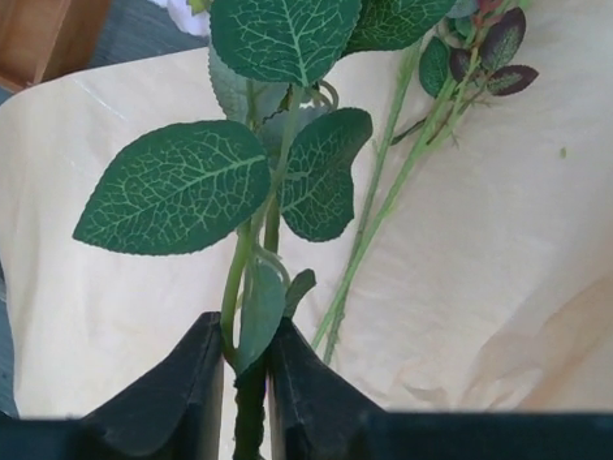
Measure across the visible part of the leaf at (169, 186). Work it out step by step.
Physical size ≈ 2.7 cm
Opposite edges: (164, 127), (176, 253)
Apparent size = √((176 − 164)² + (253 − 127)²) = 127 px
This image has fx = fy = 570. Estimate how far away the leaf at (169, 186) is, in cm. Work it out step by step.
Depth = focal length × physical size ÷ apparent size = 570 × 2.7 ÷ 127 = 12.1 cm
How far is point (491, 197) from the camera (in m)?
0.38
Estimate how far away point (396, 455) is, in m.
0.03
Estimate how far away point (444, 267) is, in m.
0.39
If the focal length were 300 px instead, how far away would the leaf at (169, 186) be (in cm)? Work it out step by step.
Depth = focal length × physical size ÷ apparent size = 300 × 2.7 ÷ 127 = 6.4 cm
